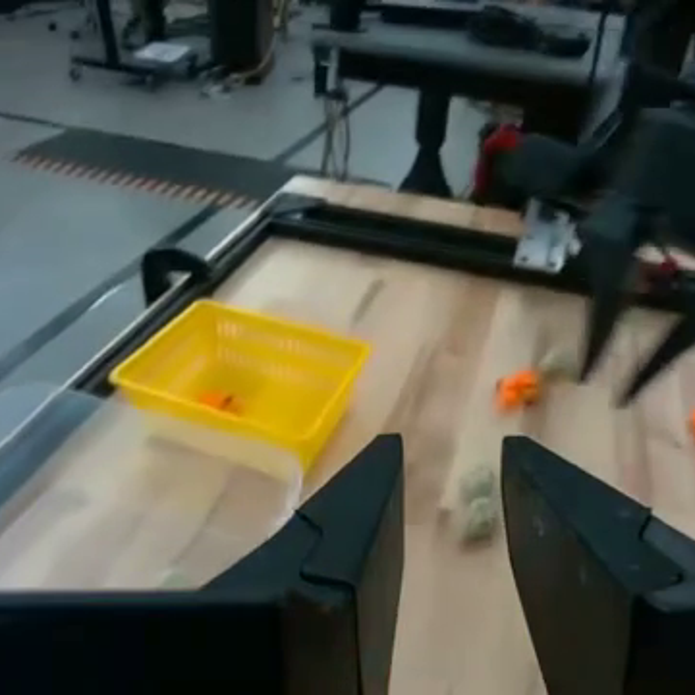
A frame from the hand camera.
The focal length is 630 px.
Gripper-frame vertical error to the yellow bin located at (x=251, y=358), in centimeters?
12.2 centimeters down.

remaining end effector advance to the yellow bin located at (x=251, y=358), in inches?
15.0 inches.

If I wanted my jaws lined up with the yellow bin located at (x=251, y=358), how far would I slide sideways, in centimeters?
13.0 centimeters to the left.

